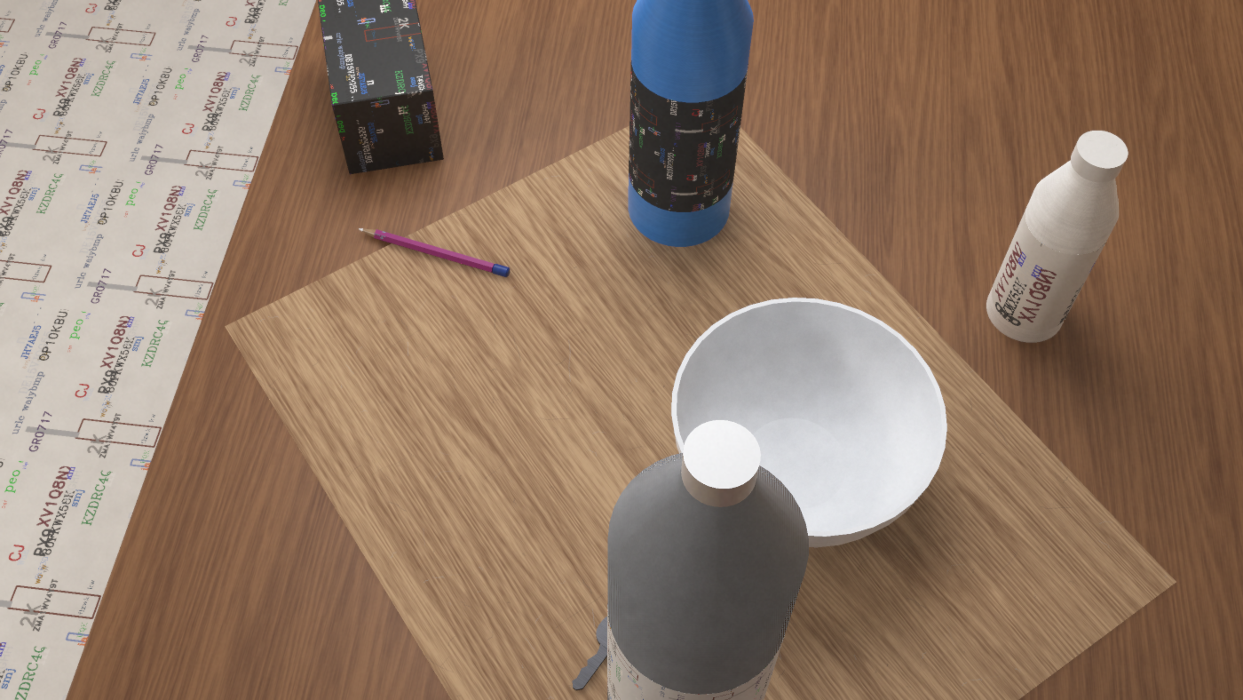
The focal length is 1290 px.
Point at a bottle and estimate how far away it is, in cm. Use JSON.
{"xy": [1058, 241], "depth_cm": 81.0}
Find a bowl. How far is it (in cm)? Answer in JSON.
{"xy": [820, 409], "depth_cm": 86.2}
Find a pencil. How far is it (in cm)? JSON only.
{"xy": [439, 252], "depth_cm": 93.0}
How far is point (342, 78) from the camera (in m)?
0.928
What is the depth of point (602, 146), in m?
0.995
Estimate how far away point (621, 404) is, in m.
0.871
